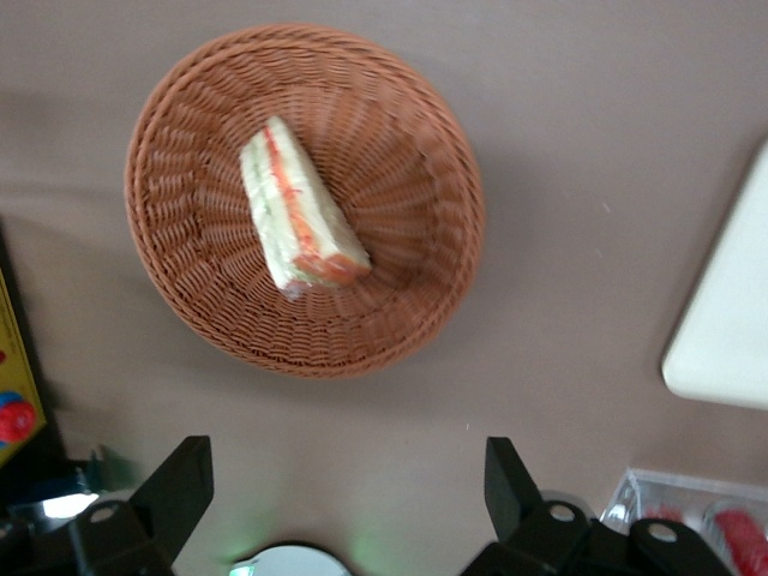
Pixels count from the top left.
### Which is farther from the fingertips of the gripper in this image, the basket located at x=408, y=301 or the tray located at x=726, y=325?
tray

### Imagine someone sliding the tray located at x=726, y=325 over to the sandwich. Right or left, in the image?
left

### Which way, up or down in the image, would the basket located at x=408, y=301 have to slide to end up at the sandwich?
up

